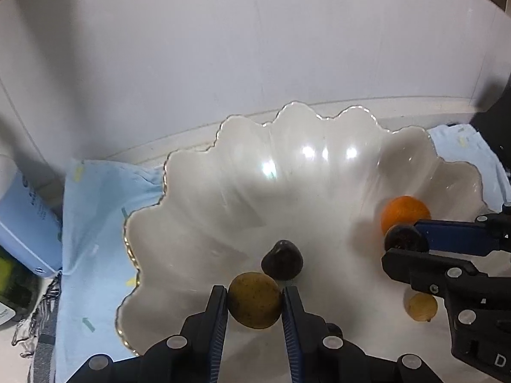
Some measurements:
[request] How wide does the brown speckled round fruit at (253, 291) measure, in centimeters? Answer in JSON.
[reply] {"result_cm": 2.2}
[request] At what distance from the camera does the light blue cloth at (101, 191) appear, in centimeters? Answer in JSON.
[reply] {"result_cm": 20.5}
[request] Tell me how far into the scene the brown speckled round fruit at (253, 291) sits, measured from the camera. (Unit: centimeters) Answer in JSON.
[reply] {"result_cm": 10.8}
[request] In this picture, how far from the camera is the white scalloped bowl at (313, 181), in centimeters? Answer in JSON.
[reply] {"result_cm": 23.3}
